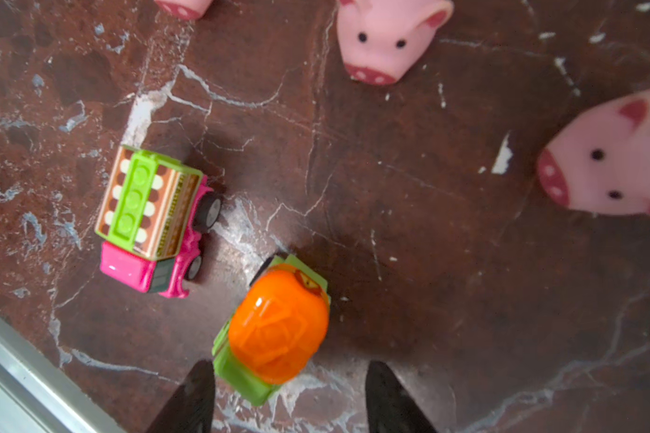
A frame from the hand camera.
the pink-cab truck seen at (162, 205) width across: 3.5 cm
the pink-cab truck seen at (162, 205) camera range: 9.9 cm
